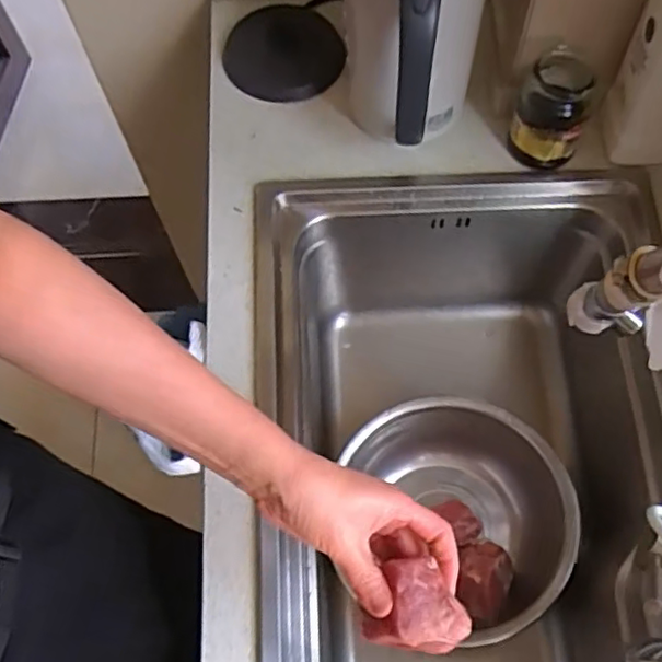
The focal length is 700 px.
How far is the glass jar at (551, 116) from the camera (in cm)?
72.5
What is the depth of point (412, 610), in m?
0.43
